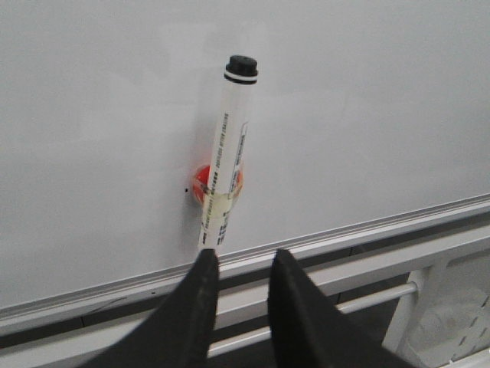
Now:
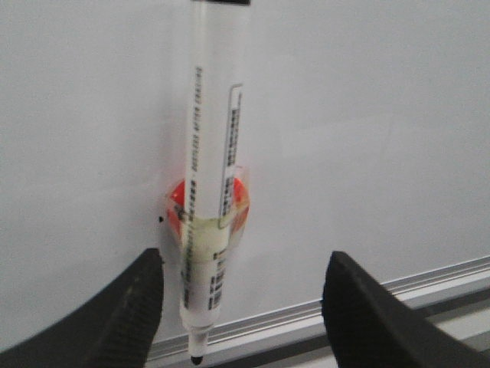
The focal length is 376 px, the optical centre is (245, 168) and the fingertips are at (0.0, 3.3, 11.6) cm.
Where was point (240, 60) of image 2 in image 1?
[248, 109]
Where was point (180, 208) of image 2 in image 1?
[204, 186]
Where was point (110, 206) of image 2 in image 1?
[159, 183]
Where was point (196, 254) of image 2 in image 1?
[213, 213]
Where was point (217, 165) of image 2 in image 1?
[230, 165]
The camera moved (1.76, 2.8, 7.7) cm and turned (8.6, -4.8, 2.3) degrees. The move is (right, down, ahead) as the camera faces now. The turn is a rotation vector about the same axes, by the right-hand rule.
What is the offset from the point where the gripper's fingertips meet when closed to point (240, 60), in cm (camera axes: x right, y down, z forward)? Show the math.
In image 1: (248, 109)
Lens distortion: small
Corrected for the turn = (248, 109) rotated by (-8.6, 4.8, -2.3) degrees = (278, 165)
Disparity in y = 165 - 60 = 105 px
Pixels from centre = 165 - 168 = -3 px
Depth = (focal length * move down - pixels from centre * move ahead) / disparity = (376 * 2.8 - (-3) * 7.7) / 105 = (1052.8 - (-23.1)) / 105 = 1075.9 / 105 = 10.2 cm
Right of the camera = (x - centre x) * depth / focal length = (240 - 245) * 10.2 / 376 = -0.1 cm
Down from the camera = (y - centre y) * depth / focal length = (60 - 168) * 10.2 / 376 = -2.9 cm
Offset = (right, down, depth) - fingertips = (-0.1, -2.9, 10.2) - (0.0, 3.3, 11.6) = (-0.1, -6.2, -1.4) cm
Would closing now pinch that exact spot? no
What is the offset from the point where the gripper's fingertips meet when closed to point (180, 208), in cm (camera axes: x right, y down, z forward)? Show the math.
In image 1: (204, 186)
Lens distortion: small
Corrected for the turn = (204, 186) rotated by (-8.6, 4.8, -2.3) degrees = (237, 244)
Disparity in x = 237 - 180 = 57 px
Pixels from centre = 237 - 245 = -8 px
Depth = (focal length * move right - pixels from centre * move ahead) / disparity = (376 * 1.76 - (-8) * 7.7) / 57 = (661.76 - (-61.6)) / 57 = 723.36 / 57 = 12.7 cm
Right of the camera = (x - centre x) * depth / focal length = (180 - 245) * 12.7 / 376 = -2.2 cm
Down from the camera = (y - centre y) * depth / focal length = (208 - 168) * 12.7 / 376 = 1.4 cm
Offset = (right, down, depth) - fingertips = (-2.2, 1.4, 12.7) - (0.0, 3.3, 11.6) = (-2.2, -1.9, 1.1) cm
Would closing now pinch that exact spot? no
